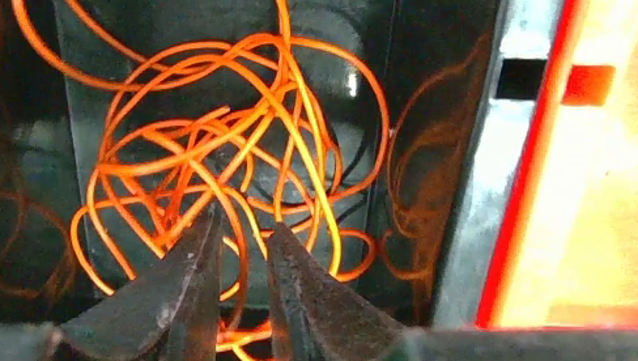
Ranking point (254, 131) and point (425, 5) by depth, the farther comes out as point (254, 131).
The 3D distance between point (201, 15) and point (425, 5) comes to 0.065 metres.
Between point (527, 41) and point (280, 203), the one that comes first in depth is point (527, 41).
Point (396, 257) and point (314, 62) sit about 0.061 metres from each other.
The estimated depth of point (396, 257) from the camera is 0.146 metres.
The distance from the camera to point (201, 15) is 0.158 metres.
